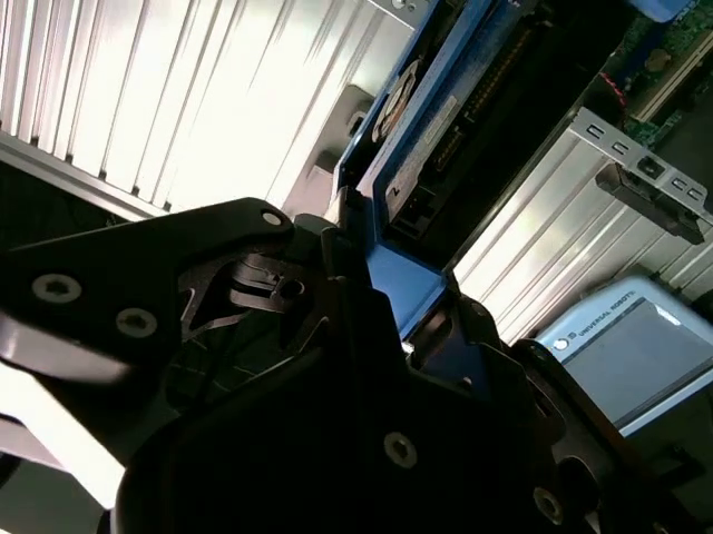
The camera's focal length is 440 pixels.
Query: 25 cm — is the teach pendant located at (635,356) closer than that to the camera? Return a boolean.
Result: false
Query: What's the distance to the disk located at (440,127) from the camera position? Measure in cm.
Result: I'd say 12.9 cm.
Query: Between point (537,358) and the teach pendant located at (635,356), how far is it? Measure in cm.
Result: 55.3 cm
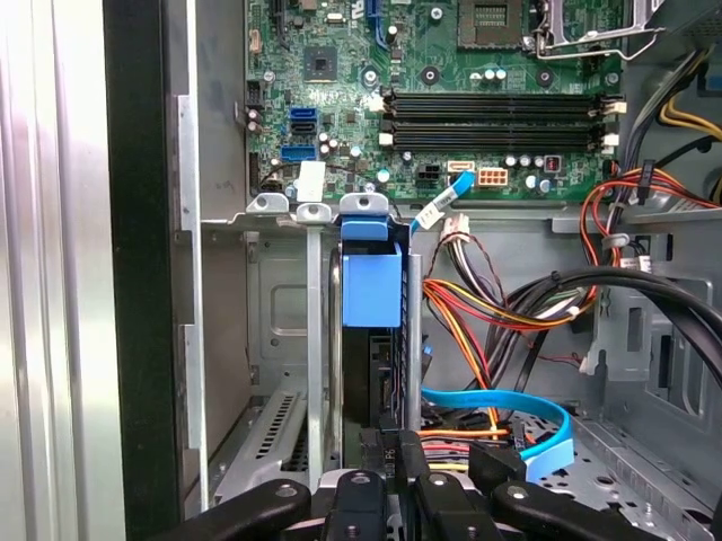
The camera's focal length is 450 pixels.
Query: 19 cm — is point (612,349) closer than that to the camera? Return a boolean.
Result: false
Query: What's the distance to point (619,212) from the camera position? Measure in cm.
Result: I'd say 28.2 cm.
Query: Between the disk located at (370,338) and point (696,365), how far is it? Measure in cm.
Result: 24.0 cm
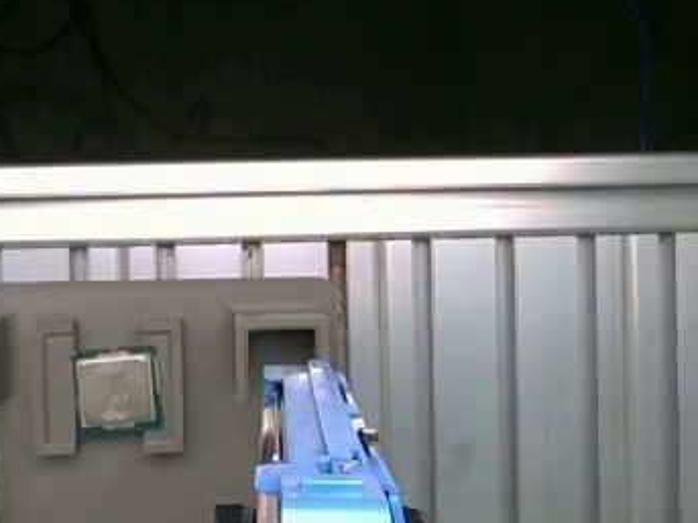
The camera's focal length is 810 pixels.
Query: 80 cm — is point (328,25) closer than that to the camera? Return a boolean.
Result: false
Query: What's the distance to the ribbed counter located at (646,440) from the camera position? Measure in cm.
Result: I'd say 39.9 cm.
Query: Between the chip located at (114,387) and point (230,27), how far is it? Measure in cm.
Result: 91.7 cm
